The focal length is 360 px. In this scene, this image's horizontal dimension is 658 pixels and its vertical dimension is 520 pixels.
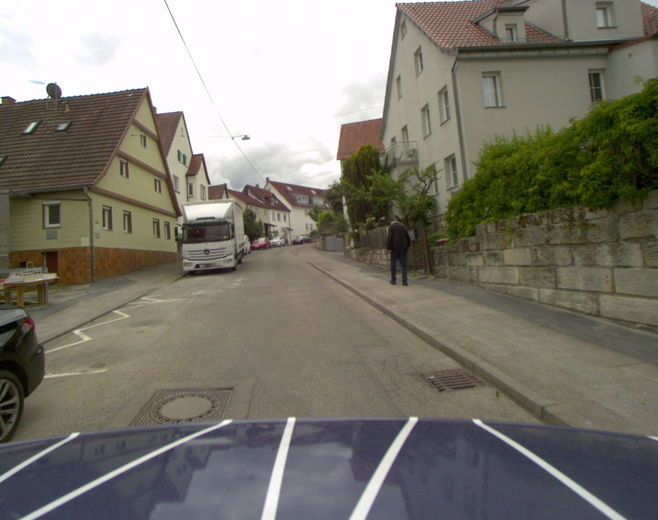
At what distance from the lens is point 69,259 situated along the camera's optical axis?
14408mm

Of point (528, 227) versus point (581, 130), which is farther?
point (528, 227)

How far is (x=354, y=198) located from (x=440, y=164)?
374cm

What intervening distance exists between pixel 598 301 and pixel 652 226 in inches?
48.6

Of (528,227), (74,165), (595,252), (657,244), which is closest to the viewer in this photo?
(657,244)

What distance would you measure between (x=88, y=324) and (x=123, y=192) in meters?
12.0

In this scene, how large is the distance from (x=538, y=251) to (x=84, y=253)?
633 inches

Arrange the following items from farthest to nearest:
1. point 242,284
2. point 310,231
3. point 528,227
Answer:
1. point 310,231
2. point 242,284
3. point 528,227

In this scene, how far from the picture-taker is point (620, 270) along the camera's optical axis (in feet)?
15.6

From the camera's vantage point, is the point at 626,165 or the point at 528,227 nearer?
the point at 626,165

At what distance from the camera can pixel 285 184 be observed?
236 ft

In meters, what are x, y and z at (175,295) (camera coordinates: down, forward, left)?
(1.12, 10.99, 4.90)

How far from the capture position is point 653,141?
4008 mm

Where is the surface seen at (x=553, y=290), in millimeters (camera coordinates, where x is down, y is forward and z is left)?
(441, 5829, -3311)

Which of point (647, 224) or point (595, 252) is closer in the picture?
point (647, 224)

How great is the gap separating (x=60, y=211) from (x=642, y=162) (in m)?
22.6

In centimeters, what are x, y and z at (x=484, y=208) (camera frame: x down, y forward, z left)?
(-106, 762, -310)

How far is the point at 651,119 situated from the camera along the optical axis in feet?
13.9

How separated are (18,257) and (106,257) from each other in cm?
345

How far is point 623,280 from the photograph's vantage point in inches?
188

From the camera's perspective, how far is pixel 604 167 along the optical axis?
4595 millimetres

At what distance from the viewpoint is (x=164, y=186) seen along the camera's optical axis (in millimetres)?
22015

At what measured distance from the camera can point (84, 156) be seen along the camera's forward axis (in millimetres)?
15724
